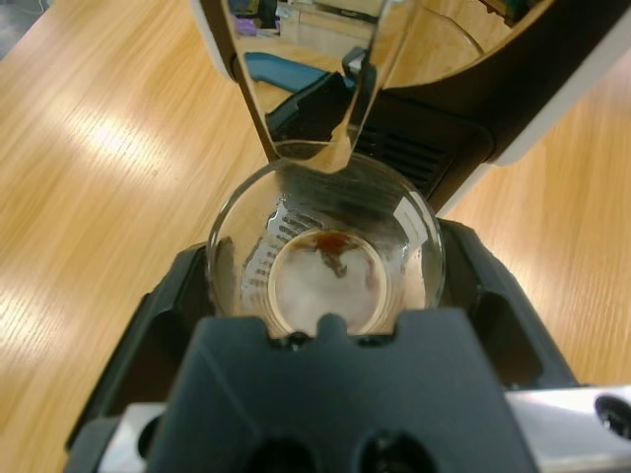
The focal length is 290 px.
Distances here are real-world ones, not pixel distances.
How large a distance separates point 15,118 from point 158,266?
0.200 m

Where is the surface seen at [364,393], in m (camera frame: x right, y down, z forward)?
(0.007, 0.022, 0.046)

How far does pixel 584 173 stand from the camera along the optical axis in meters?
0.215

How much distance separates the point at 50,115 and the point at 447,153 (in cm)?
31.8

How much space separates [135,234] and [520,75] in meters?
0.232

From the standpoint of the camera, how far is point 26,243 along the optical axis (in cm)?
21.0

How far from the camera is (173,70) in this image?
9.86 inches

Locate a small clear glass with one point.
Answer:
(324, 266)

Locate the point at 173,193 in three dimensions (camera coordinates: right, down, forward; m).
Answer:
(-0.111, -0.046, 0.218)

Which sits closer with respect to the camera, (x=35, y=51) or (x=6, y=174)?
(x=6, y=174)

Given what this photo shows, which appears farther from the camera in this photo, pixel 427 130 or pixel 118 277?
pixel 118 277

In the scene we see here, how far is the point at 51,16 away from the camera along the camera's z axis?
275 mm

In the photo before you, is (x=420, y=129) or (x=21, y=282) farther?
(x=21, y=282)

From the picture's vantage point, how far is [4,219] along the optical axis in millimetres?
215

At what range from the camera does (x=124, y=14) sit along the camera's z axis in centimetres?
27.1

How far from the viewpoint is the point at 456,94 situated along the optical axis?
74mm

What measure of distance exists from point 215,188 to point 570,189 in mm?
261

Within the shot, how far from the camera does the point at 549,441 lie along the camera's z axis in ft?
0.141
